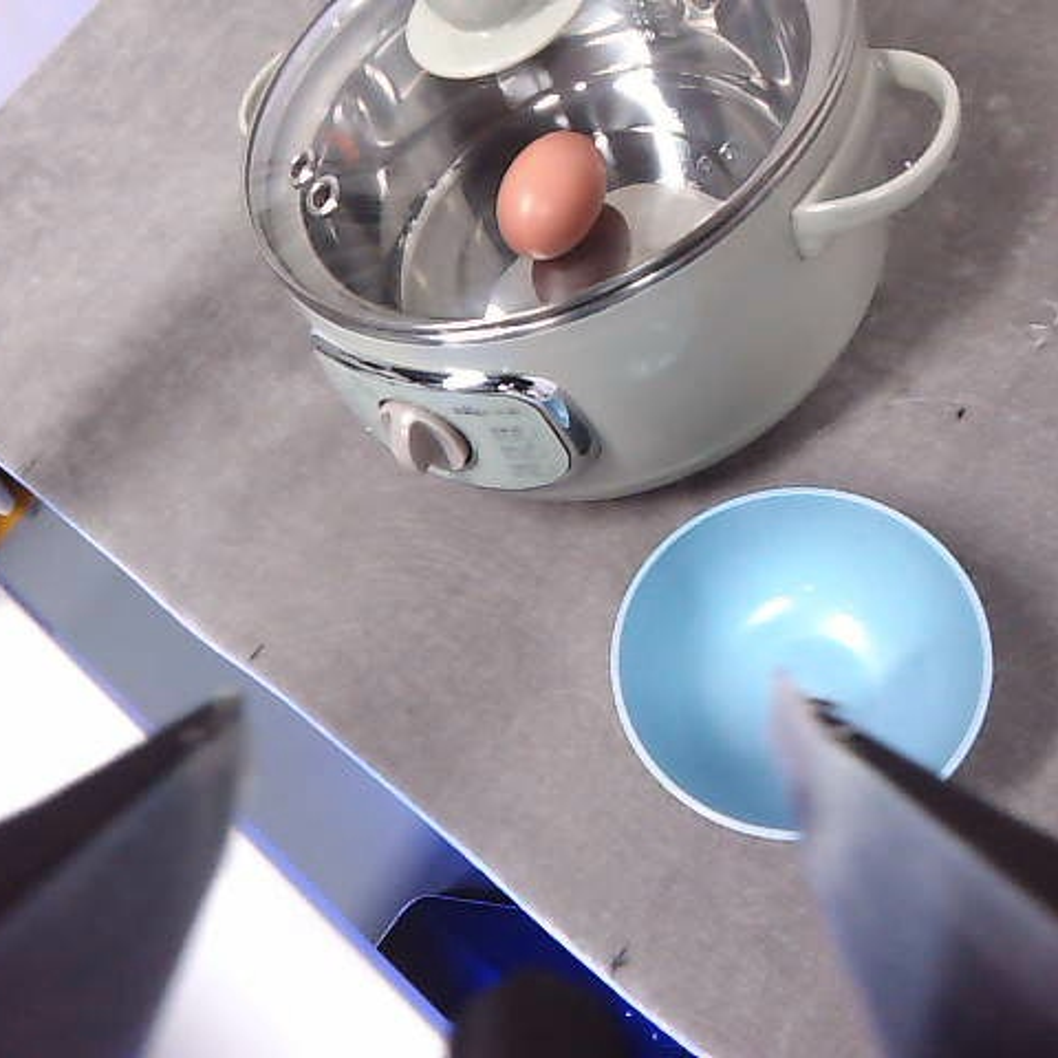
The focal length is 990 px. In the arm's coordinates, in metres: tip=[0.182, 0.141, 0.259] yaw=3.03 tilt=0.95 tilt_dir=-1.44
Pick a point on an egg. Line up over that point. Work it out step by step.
Egg: pixel (552, 195)
Going straight down, the gripper lands at: (741, 969)
Offset right in the picture ≈ -0.035 m
Offset up in the picture ≈ 0.285 m
Picture right, in the arm's axes = (cos(yaw), sin(yaw)) = (cos(3.03), sin(3.03)) = (-0.994, 0.111)
Picture up, in the arm's axes = (-sin(yaw), cos(yaw)) = (-0.111, -0.994)
Move = offset right · picture right + offset up · picture up = -0.035 · (-0.994, 0.111) + 0.285 · (-0.111, -0.994) = (0.003, -0.287) m
Goal = tip + move = (0.182, 0.141) + (0.003, -0.287) = (0.185, -0.146) m
Distance to move = √(0.003² + (-0.287)²) = 0.287 m
Lined up to begin with (within 0.02 m)? 0.287 ≥ 0.02, so no
